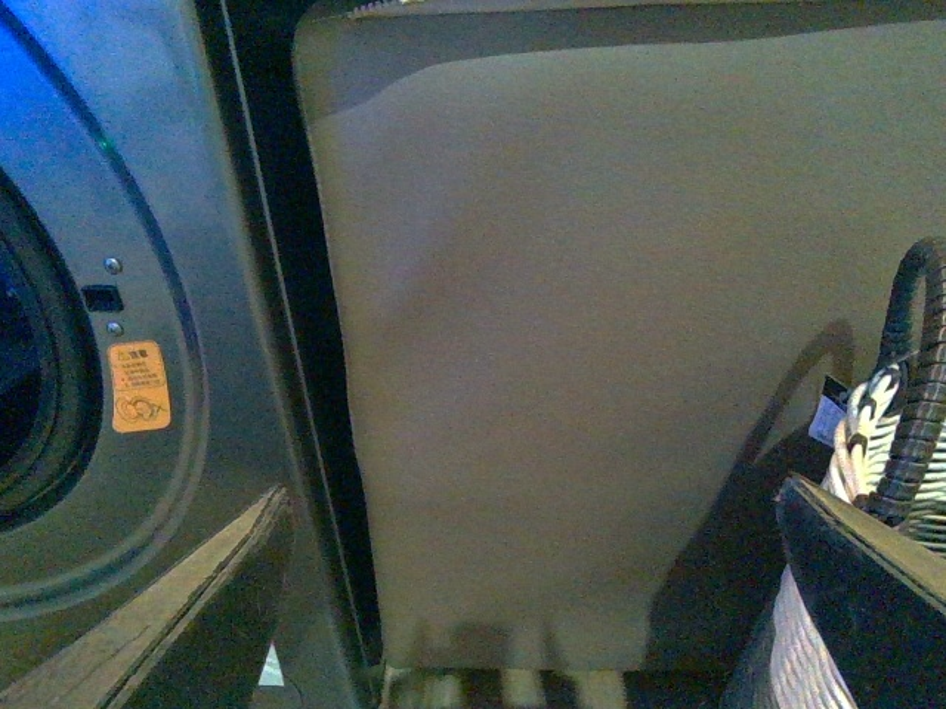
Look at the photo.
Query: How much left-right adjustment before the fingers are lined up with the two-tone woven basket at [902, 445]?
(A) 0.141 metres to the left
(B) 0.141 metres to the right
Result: B
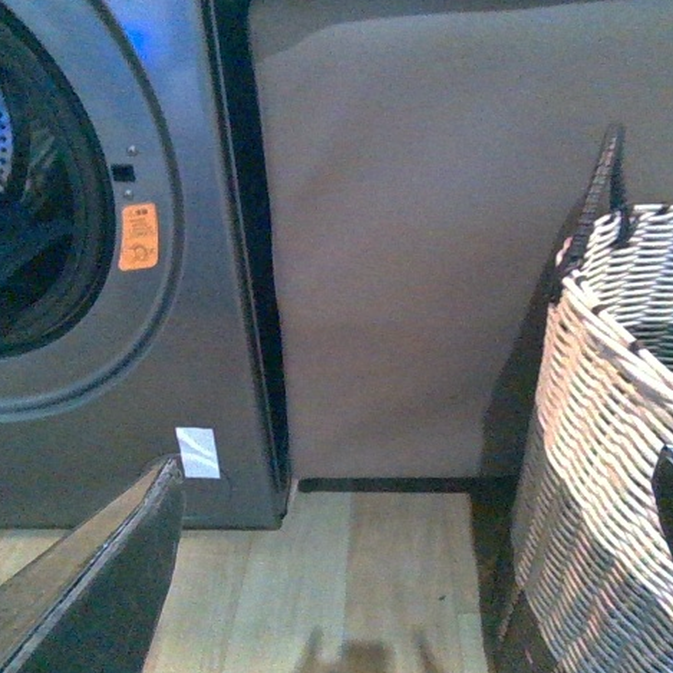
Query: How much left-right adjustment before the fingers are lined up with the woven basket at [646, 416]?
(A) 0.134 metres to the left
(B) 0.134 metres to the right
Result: B
